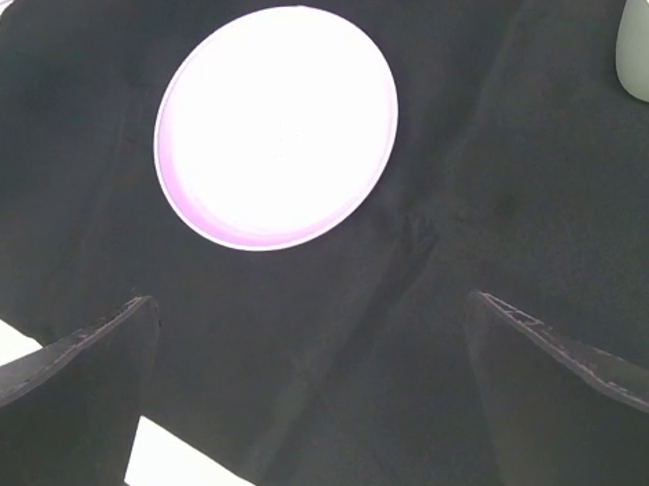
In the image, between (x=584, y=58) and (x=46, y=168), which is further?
(x=46, y=168)

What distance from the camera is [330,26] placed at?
420 millimetres

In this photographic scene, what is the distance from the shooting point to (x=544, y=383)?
3.95 inches

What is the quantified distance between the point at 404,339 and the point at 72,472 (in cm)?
29.6

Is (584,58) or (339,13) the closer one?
(584,58)

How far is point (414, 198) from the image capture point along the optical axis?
39.2 centimetres

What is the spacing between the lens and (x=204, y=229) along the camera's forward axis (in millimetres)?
407

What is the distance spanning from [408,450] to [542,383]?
28.1 centimetres

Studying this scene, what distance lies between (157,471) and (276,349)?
13.4cm

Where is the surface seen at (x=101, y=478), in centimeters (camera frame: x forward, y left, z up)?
(11.0, 4.7, -4.9)

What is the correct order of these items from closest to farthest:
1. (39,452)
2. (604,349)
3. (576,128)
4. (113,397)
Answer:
(39,452) < (113,397) < (604,349) < (576,128)

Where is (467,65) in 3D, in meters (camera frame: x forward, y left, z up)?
(0.402, -0.107, 0.132)

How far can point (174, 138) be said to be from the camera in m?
0.440

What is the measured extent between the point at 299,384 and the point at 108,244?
0.208 metres

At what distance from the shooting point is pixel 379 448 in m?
0.364

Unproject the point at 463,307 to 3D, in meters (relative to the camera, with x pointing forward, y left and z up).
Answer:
(0.368, -0.095, -0.044)

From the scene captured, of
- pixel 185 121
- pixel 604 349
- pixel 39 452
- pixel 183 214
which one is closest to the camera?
pixel 39 452

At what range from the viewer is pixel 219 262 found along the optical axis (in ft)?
1.395

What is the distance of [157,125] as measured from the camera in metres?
0.435

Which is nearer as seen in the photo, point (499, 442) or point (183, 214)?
point (499, 442)

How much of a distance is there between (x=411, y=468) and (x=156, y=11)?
0.446 meters

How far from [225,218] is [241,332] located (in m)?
0.090

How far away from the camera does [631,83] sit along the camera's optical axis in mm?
354
